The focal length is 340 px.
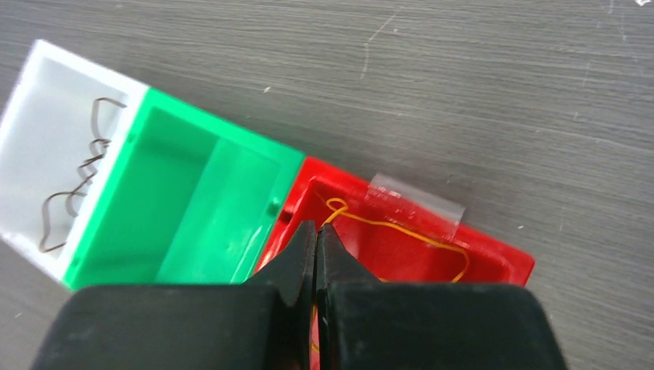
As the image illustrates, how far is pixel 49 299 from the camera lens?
319mm

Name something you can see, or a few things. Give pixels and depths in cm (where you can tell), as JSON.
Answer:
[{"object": "red bin", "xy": [479, 247], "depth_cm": 14.3}, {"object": "yellow cable", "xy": [401, 230]}]

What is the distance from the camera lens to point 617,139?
0.691ft

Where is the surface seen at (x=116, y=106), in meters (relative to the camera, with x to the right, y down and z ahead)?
(-0.178, -0.066, 0.281)

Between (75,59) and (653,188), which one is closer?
(653,188)

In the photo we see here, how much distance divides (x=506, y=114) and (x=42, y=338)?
1.475ft

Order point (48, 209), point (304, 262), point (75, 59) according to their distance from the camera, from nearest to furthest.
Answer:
point (304, 262) < point (75, 59) < point (48, 209)

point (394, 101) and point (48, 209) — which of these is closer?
point (394, 101)

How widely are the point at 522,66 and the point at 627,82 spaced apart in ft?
0.198

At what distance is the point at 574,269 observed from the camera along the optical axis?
8.19 inches

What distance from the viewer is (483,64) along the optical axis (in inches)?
9.35

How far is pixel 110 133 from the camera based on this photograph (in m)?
0.295

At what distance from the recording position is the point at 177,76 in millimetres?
308

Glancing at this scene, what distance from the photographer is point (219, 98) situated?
0.293 meters

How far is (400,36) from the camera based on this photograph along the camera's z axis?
25.6 centimetres

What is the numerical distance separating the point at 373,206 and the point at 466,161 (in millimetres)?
105

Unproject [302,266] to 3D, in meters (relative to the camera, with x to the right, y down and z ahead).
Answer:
(-0.007, 0.022, 0.092)
